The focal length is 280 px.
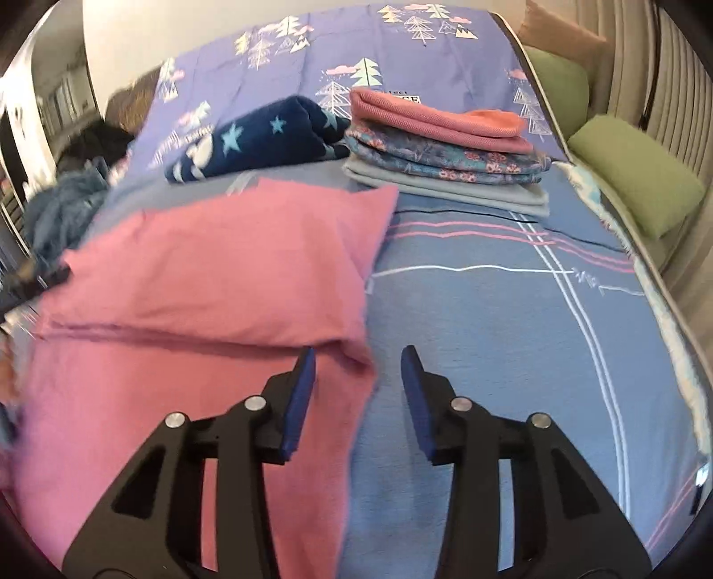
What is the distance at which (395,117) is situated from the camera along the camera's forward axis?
0.212 metres

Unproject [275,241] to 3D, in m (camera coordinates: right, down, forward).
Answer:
(-0.064, -0.032, 0.208)

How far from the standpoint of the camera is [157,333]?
0.496 feet

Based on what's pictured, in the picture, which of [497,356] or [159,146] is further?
[159,146]

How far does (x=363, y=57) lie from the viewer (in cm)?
64.9

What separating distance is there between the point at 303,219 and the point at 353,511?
208mm

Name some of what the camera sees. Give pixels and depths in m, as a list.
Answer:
- bed [490, 311]: 0.158 m
- rolled navy blanket [254, 138]: 0.352 m

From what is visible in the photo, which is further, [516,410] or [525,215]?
[525,215]

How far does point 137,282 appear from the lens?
7.56 inches

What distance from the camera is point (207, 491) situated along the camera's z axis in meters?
0.088

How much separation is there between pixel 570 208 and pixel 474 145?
210mm

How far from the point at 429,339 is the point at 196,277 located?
0.173m

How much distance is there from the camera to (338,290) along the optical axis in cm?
16.4

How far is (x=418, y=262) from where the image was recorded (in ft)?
0.616

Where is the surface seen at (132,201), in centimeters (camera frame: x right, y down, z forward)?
(-42.8, -15.5, 37.4)

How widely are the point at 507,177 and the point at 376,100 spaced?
15.2 centimetres

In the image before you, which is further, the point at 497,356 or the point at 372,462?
the point at 497,356

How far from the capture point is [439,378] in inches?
3.65
